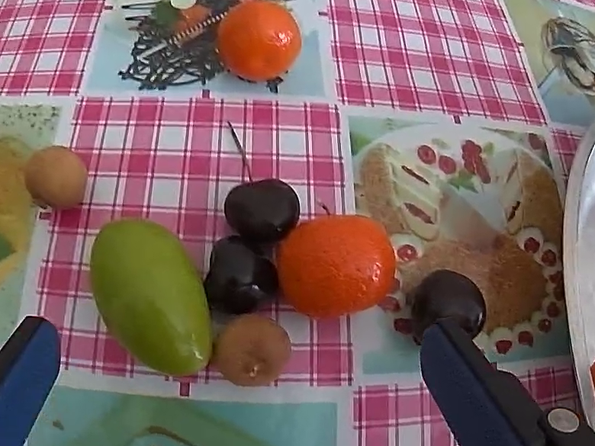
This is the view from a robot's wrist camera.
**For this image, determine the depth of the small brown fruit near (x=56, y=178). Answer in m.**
0.171 m

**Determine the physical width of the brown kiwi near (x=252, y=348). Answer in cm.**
2.6 cm

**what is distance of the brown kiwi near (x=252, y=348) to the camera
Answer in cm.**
14.5 cm

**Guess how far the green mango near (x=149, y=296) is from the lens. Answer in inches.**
5.6 in

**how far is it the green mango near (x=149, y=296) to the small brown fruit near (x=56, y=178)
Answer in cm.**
6.4 cm

